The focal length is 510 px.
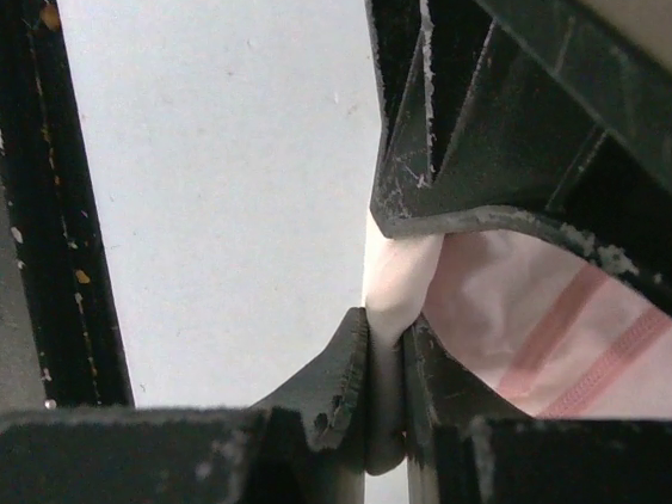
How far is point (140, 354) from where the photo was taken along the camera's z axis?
0.649 feet

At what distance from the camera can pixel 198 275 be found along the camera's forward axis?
0.614 feet

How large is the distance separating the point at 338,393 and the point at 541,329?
9.3cm

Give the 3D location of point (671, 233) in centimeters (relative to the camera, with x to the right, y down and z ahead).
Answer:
(3.2, -0.2, 4.6)

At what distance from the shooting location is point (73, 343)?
21.2cm

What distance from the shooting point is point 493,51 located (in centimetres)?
7.9

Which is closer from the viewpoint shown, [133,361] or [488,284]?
[488,284]

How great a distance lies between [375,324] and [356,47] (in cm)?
9.0

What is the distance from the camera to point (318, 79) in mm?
166

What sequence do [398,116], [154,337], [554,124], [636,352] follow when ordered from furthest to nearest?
[154,337]
[636,352]
[398,116]
[554,124]

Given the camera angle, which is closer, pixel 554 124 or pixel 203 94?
pixel 554 124

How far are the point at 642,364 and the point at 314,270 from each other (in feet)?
0.352

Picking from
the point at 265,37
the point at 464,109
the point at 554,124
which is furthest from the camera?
the point at 265,37

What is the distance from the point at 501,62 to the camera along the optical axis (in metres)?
0.078

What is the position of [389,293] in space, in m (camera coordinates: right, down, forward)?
(0.014, 0.011, 0.132)

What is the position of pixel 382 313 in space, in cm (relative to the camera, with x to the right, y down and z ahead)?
(1.2, 1.6, 13.1)

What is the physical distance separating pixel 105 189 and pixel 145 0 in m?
0.066

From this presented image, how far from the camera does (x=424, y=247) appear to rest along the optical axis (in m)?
0.131

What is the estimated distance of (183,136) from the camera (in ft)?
0.598

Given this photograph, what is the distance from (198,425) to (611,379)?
0.150 meters

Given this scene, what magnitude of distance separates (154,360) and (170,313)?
0.064ft

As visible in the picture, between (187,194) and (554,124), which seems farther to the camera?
(187,194)

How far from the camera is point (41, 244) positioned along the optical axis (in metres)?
0.208
